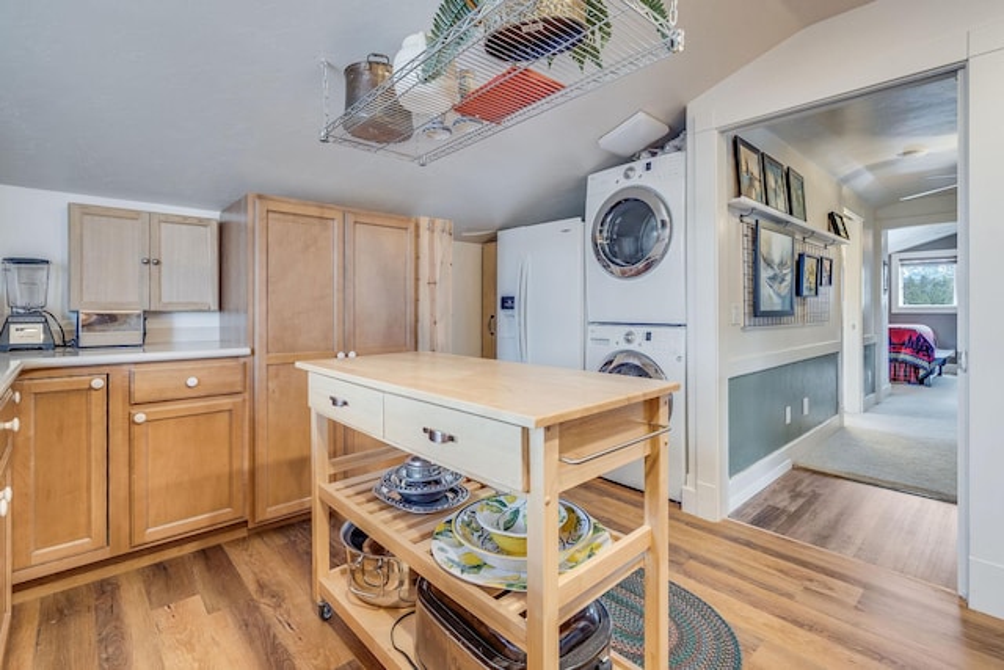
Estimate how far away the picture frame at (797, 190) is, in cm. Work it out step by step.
Edges: (794, 169), (798, 219)
True size ≈ 36.0 cm
Size in pixels = √((798 − 794)² + (219 − 169)²) = 50 px
Focal length ≈ 470 px
Distance = focal length × true size / size in pixels = 470 × 36.0 / 50 = 338.4 cm
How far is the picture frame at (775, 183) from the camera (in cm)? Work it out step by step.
Edges: (762, 153), (786, 213)
True size ≈ 42.4 cm
Size in pixels = √((786 − 762)² + (213 − 153)²) = 65 px
Distance = focal length × true size / size in pixels = 470 × 42.4 / 65 = 306.6 cm
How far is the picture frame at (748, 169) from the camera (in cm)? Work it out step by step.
Edges: (735, 135), (762, 203)
True size ≈ 43.0 cm
Size in pixels = √((762 − 735)² + (203 − 135)²) = 73 px
Distance = focal length × true size / size in pixels = 470 × 43.0 / 73 = 276.8 cm
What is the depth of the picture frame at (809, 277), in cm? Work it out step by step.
Edges: (806, 253), (805, 297)
True size ≈ 33.5 cm
Size in pixels = √((806 − 805)² + (297 − 253)²) = 44 px
Distance = focal length × true size / size in pixels = 470 × 33.5 / 44 = 357.8 cm
